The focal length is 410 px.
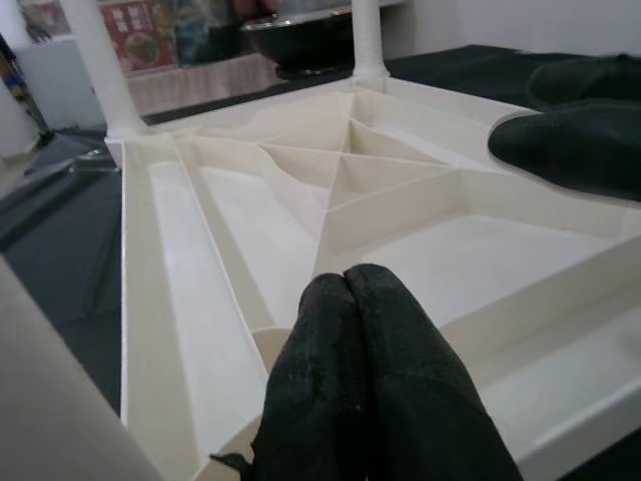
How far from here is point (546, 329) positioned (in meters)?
0.187

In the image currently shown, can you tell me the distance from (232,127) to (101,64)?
0.488ft

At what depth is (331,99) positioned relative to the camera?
500mm

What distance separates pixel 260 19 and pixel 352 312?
4.081 feet

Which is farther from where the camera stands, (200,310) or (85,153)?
(85,153)

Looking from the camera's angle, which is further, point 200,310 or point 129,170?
point 129,170

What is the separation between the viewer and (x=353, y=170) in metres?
0.322

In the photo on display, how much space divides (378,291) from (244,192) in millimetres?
291

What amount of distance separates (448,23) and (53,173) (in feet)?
2.680

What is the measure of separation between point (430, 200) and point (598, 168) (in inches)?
6.47

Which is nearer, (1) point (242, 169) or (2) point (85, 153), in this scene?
(1) point (242, 169)

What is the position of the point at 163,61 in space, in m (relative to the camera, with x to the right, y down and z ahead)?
(-0.473, -0.527, 1.204)

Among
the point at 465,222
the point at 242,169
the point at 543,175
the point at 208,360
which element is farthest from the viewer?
the point at 242,169

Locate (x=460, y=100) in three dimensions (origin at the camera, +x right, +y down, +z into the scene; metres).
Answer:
(0.130, -0.134, 0.392)

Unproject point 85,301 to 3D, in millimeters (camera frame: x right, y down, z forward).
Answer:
(-163, 42, 279)

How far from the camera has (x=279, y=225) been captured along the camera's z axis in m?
0.297

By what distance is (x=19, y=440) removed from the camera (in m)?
0.064

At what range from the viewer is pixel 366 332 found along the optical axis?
0.072 m

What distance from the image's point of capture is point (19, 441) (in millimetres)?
64

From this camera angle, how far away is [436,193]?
275 millimetres

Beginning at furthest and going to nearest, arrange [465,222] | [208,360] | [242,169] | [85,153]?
1. [85,153]
2. [242,169]
3. [465,222]
4. [208,360]

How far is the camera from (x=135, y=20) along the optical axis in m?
1.134

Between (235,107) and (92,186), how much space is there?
186mm
